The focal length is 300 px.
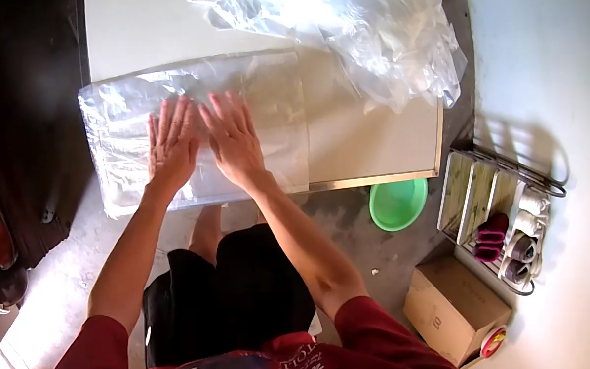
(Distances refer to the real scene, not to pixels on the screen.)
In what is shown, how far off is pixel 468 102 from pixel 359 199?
0.785 m

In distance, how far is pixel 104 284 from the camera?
0.327 meters

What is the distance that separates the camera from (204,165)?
0.587m

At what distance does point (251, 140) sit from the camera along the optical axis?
21.27 inches

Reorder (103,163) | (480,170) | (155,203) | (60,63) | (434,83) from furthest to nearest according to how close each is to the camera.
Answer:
(480,170)
(60,63)
(434,83)
(103,163)
(155,203)

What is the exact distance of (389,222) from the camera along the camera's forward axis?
1.309 metres

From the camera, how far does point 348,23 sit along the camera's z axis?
0.500 metres

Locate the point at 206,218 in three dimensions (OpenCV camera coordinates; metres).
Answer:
(-0.294, 0.114, 0.979)

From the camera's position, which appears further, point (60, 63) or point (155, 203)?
point (60, 63)

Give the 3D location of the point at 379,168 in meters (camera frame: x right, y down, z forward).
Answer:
(0.200, -0.039, 0.695)

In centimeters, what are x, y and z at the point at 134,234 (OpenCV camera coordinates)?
(-23.8, 7.5, 40.4)

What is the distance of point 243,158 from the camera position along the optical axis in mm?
524

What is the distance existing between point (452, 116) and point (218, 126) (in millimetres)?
1308

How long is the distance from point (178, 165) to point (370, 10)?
1.494 feet

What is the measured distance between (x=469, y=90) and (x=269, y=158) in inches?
50.79

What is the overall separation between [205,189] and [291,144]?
0.654ft

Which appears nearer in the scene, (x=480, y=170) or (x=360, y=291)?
(x=360, y=291)

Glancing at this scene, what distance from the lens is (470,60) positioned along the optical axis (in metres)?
1.278

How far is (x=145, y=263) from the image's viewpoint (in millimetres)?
390

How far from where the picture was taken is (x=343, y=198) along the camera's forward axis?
1316 millimetres

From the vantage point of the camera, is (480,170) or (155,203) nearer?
(155,203)

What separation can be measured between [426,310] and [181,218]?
1348 millimetres

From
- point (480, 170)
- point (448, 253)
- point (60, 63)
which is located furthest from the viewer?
point (448, 253)
